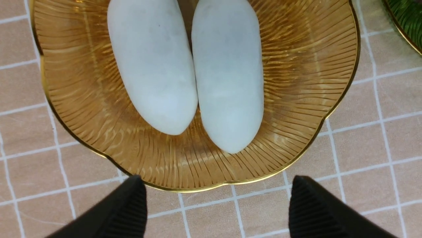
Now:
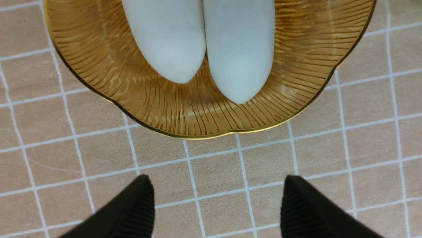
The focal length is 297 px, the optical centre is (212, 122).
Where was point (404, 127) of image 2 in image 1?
[399, 172]
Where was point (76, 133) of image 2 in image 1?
[69, 185]
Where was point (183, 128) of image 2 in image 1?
[176, 180]
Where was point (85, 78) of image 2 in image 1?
[79, 134]
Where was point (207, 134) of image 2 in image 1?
[200, 186]
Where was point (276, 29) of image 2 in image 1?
[265, 81]
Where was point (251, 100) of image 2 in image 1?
[244, 149]
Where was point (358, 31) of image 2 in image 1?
[344, 83]
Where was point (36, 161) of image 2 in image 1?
[28, 215]
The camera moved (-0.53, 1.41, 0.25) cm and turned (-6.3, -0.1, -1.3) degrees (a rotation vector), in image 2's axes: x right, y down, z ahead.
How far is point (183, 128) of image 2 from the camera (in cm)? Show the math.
Same point in image 1: (176, 180)
Lens distortion: small
Corrected for the turn = (176, 180) rotated by (6.3, 0.1, 1.3) degrees = (176, 146)
Disparity in y = 146 − 128 = 18 px
Pixels from centre = 146 − 122 = 24 px
Depth = (focal length × move down − pixels from centre × move ahead) ÷ disparity = (297 × 1.41 − 24 × 0.25) ÷ 18 = (418.77 − 6) ÷ 18 = 412.77 ÷ 18 = 22.9 cm
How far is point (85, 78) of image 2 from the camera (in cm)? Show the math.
Same point in image 1: (79, 134)
Lens distortion: small
Corrected for the turn = (79, 134) rotated by (6.3, 0.1, 1.3) degrees = (79, 98)
Disparity in y = 98 − 78 = 20 px
Pixels from centre = 98 − 122 = -24 px
Depth = (focal length × move down − pixels from centre × move ahead) ÷ disparity = (297 × 1.41 − (-24) × 0.25) ÷ 20 = (418.77 − (-6)) ÷ 20 = 424.77 ÷ 20 = 21.2 cm
